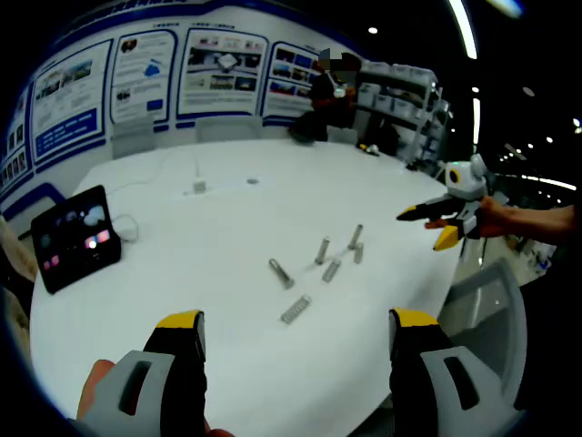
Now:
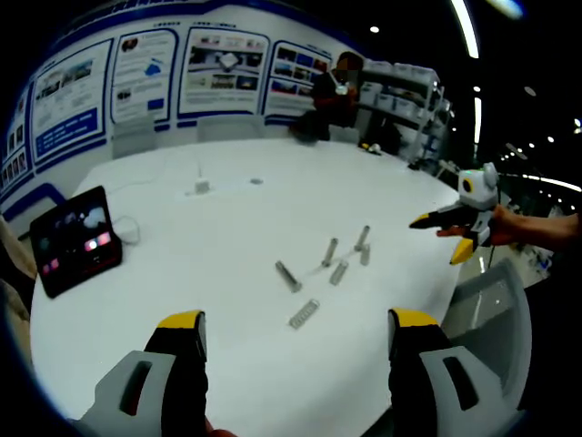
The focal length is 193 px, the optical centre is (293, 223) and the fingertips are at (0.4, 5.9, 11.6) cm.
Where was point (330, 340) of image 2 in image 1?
[322, 336]
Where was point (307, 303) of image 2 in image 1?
[299, 299]
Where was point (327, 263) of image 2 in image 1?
[320, 261]
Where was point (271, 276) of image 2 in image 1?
[264, 274]
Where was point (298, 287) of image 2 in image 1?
[291, 283]
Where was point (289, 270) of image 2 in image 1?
[283, 267]
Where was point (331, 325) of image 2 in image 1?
[323, 321]
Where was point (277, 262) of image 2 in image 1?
[271, 260]
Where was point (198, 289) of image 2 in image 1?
[194, 287]
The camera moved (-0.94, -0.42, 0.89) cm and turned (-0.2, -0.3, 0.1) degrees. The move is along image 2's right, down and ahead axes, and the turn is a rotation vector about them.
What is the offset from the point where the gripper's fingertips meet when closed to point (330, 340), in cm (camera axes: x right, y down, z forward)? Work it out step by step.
Same point in image 1: (322, 336)
Lens distortion: too large to triangulate
Estimated depth ≈ 21.9 cm
Right of the camera ≈ 4.9 cm
Down from the camera ≈ 15.6 cm
From the fingertips = (right, down, depth) − fingertips = (4.9, 15.6, 21.9) − (0.4, 5.9, 11.6) = (4.5, 9.7, 10.3) cm
Would the fingertips close on that exact spot? no
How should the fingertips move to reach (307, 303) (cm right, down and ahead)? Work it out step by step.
Same point in image 1: (299, 299)
Lens distortion: small
With the camera's turn undone = (299, 299) rotated by (0.2, 0.3, -0.1) degrees = (300, 298)
Shift in x = 300 − 307 = -7 px, too small to triangulate
Estimated depth ≈ 26.3 cm
Right of the camera ≈ 2.0 cm
Down from the camera ≈ 11.7 cm
From the fingertips = (right, down, depth) − fingertips = (2.0, 11.7, 26.3) − (0.4, 5.9, 11.6) = (1.6, 5.8, 14.7) cm
Would the fingertips close on that exact spot? no
